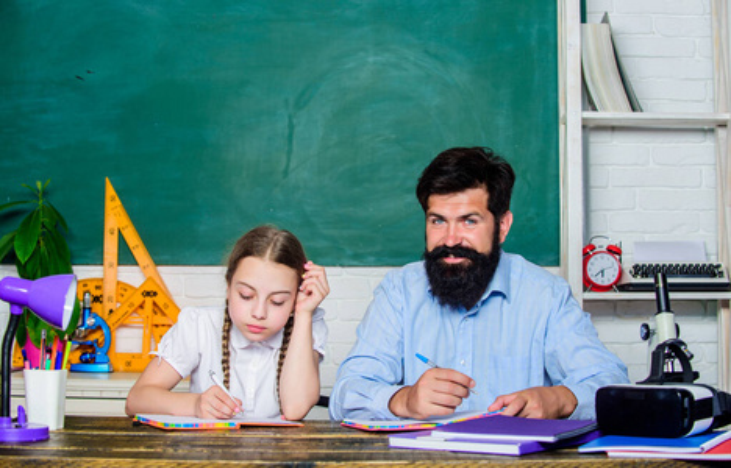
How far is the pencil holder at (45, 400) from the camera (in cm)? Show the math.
Endpoints: (50, 370), (50, 431)
Physical size ~ 10.9 cm
Size in pixels = 431 - 370 = 61 px
Focal length ~ 780 px
Depth = focal length * physical size / size in pixels = 780 * 10.9 / 61 = 139.4 cm
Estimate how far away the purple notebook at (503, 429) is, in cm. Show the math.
Endpoints: (446, 425), (589, 432)
Physical size ~ 21.4 cm
Size in pixels = sqrt((589 - 446)**2 + (432 - 425)**2) = 143 px
Depth = focal length * physical size / size in pixels = 780 * 21.4 / 143 = 116.7 cm
